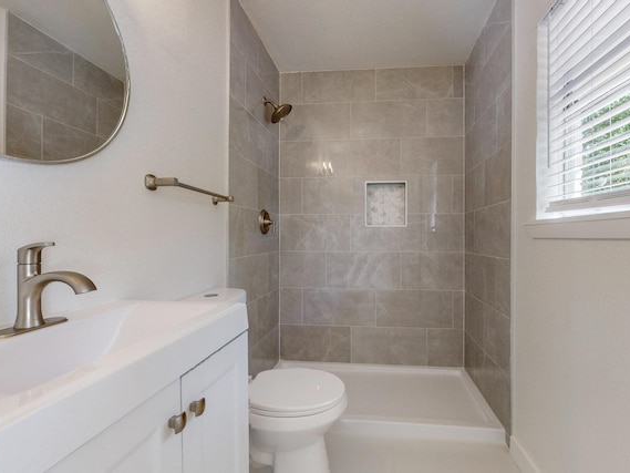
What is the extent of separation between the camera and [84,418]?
17.0 inches

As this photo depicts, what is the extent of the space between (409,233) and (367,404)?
47.9 inches

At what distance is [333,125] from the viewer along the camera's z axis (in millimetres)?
2568

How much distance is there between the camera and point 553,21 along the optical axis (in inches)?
50.6

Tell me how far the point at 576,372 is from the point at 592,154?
0.74 metres

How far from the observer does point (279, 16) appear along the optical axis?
1.94m

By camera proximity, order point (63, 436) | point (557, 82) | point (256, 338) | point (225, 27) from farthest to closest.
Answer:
point (256, 338)
point (225, 27)
point (557, 82)
point (63, 436)

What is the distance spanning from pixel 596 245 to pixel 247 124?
1.70 meters

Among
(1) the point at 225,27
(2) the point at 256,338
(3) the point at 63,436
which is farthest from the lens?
(2) the point at 256,338

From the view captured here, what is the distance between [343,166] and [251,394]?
174 cm

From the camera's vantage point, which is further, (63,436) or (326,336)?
(326,336)

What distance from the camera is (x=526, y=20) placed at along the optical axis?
1447 millimetres

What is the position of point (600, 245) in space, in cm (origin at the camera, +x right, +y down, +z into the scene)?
(85, 3, 98)

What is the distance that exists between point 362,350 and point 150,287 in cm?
183

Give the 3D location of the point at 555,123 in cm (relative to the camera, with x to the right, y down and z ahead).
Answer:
(95, -44, 130)

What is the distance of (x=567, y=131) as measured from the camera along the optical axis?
124cm

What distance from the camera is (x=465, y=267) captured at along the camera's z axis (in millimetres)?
2416

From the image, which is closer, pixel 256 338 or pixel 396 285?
pixel 256 338

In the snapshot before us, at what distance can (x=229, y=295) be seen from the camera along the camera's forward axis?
140 centimetres

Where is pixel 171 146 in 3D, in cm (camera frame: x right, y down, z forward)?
(-54, -34, 127)

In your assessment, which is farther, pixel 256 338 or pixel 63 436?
pixel 256 338

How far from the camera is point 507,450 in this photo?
165 cm

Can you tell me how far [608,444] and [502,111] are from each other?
57.7 inches
